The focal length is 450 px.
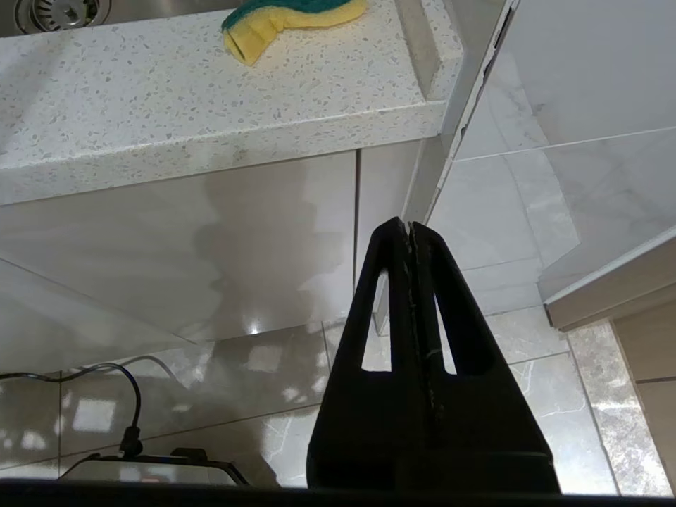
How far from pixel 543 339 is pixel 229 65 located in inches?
33.28

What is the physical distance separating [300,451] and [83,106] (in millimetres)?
736

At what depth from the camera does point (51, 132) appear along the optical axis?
274mm

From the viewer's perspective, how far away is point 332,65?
0.928 feet

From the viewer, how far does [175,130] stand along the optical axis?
26.6cm

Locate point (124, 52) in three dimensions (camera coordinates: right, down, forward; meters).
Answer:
(-0.133, -0.126, 0.291)

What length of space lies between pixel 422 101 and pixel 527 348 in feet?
2.545

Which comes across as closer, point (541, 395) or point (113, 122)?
point (113, 122)

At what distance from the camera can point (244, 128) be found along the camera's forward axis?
0.856 ft

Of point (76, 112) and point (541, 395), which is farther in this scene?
point (541, 395)

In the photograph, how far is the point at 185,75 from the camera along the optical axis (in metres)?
0.284

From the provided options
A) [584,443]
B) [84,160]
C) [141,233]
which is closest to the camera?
[84,160]

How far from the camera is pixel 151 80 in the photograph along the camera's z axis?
0.930ft

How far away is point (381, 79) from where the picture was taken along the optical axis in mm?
270

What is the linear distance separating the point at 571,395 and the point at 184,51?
2.937ft

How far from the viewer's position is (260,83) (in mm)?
280

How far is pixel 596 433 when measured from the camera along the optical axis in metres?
0.832

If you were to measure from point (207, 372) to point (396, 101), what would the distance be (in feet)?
2.514

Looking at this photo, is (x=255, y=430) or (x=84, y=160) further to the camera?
(x=255, y=430)

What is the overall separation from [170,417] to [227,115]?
76.0cm

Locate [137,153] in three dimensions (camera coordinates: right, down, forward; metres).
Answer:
(-0.113, -0.056, 0.263)

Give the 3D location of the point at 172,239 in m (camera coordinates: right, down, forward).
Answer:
(-0.140, -0.012, 0.392)

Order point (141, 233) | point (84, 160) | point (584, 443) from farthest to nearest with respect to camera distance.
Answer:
point (584, 443)
point (141, 233)
point (84, 160)
